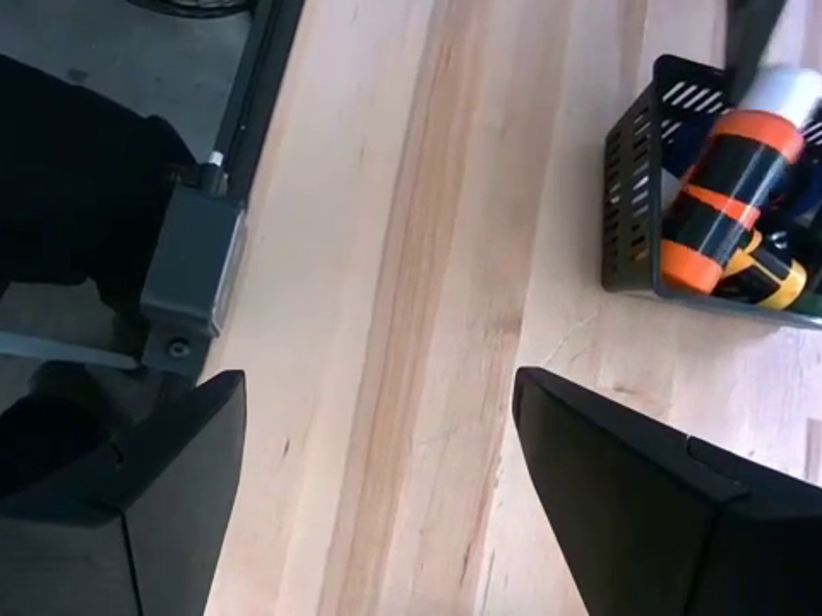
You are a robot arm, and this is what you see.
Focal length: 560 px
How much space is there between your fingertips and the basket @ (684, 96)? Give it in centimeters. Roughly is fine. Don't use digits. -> Twenty-five centimetres
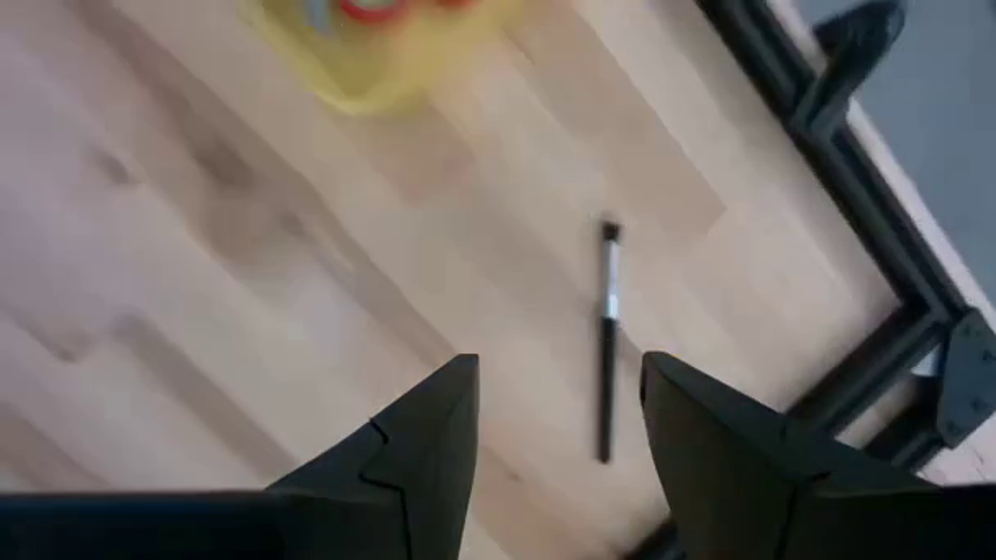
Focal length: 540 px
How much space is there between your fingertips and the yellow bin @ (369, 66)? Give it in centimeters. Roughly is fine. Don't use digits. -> Twenty-two centimetres
